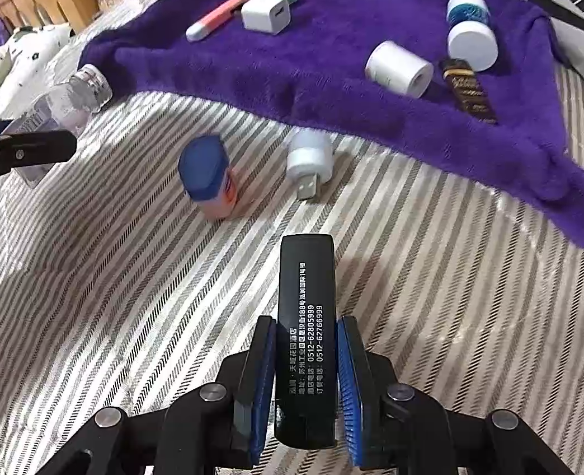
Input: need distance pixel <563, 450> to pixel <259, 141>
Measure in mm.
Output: About 238 mm.
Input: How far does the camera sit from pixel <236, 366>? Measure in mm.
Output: That's 93 mm.
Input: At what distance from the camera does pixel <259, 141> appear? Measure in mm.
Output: Roughly 200 mm.
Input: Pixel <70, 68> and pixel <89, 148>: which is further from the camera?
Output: Farther: pixel <70, 68>
